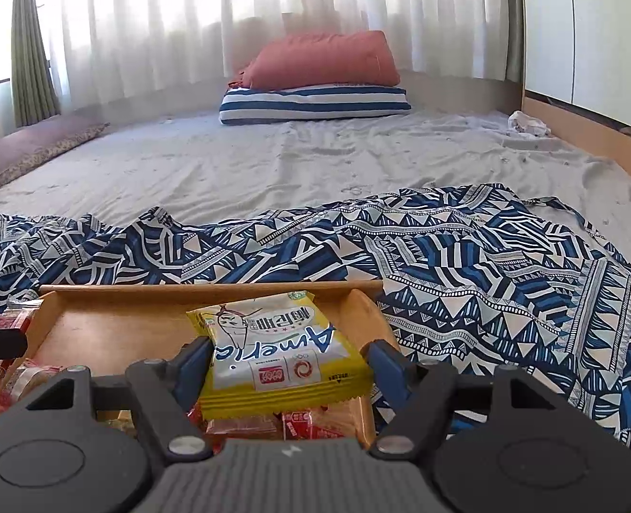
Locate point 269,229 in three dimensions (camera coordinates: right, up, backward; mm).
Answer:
(-59, 34, -451)

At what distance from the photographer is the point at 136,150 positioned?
37.18 inches

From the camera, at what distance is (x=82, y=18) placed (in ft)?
3.658

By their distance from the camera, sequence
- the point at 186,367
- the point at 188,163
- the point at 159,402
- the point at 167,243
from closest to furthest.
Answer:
the point at 159,402 < the point at 186,367 < the point at 167,243 < the point at 188,163

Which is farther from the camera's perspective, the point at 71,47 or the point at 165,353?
the point at 71,47

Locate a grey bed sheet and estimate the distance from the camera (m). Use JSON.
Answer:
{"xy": [297, 167], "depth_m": 0.687}

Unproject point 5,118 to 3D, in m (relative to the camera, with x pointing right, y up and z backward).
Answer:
(-1.405, 0.641, -1.076)

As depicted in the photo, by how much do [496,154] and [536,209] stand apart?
1.018ft

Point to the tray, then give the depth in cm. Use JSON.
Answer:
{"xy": [116, 316], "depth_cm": 31.1}

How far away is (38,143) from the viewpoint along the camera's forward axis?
104.8 cm

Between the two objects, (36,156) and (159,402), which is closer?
(159,402)

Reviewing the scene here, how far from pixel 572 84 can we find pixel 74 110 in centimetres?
209.9

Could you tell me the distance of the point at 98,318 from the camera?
30.8 cm

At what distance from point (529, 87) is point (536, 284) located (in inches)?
49.15

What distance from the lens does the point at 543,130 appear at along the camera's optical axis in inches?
37.24

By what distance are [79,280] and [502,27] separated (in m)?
1.768

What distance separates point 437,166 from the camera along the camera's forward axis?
68.0cm

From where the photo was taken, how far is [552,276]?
35.7cm

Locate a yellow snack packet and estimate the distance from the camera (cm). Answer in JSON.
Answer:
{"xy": [282, 349], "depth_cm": 13.5}

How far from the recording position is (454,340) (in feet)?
0.908
